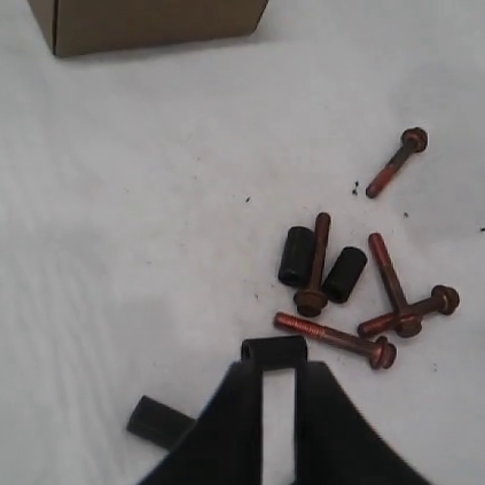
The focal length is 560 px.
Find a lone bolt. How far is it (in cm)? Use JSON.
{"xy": [396, 163], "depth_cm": 40.2}
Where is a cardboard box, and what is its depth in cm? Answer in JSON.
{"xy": [147, 22], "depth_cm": 36.1}
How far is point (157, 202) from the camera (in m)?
0.332
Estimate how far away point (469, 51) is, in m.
0.507
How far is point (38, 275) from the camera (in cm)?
29.0
